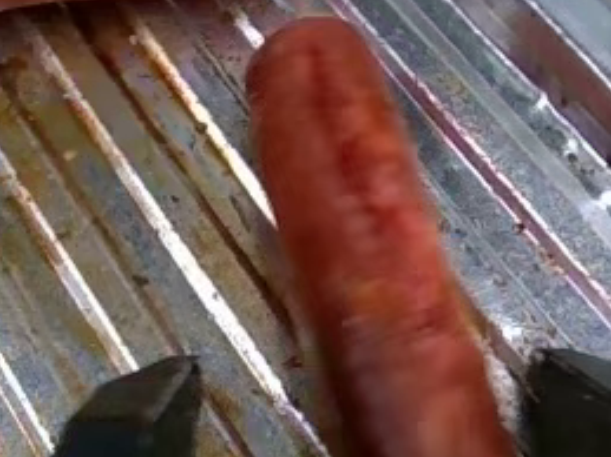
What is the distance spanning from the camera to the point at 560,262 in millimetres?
118

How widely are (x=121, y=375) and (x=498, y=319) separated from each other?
0.05 meters

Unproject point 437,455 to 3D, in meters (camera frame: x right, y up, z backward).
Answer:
(0.013, -0.023, -0.092)

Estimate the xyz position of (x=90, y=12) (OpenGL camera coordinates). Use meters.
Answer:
(-0.030, 0.030, -0.134)

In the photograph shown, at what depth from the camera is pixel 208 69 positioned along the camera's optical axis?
0.13 metres

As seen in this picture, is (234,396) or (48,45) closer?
(234,396)

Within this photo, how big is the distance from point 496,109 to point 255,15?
0.121 feet

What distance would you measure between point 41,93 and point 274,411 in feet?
0.18

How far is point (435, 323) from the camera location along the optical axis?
3.88 inches

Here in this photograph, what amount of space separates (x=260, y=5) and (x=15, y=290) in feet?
0.18

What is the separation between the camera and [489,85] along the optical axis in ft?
0.42

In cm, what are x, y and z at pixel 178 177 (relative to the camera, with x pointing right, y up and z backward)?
(-1.7, 0.6, -12.3)

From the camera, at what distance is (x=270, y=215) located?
0.393 feet

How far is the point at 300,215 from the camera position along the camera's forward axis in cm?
11.0

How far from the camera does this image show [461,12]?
0.441 ft

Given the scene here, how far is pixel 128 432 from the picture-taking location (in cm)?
8.9

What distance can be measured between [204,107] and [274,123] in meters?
0.02

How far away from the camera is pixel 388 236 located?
0.10 m
